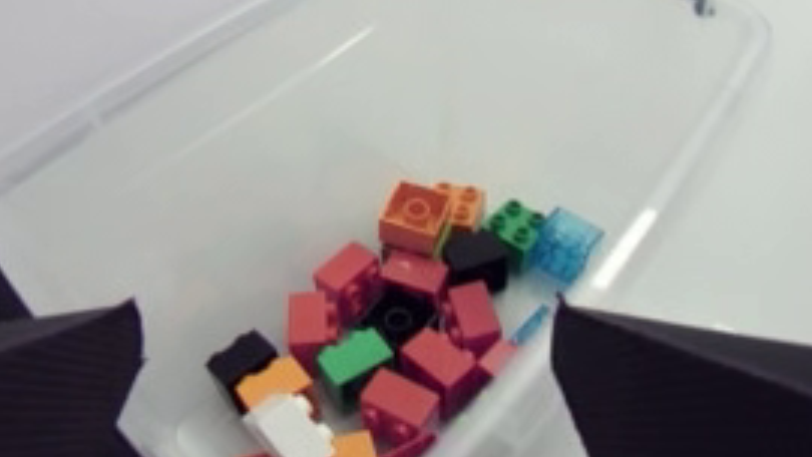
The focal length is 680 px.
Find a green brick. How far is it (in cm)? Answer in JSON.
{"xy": [356, 356], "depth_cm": 30.9}
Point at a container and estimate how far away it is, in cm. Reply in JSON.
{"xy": [470, 58], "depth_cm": 36.6}
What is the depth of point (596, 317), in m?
0.091
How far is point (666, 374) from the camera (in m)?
0.070
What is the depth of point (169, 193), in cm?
27.3
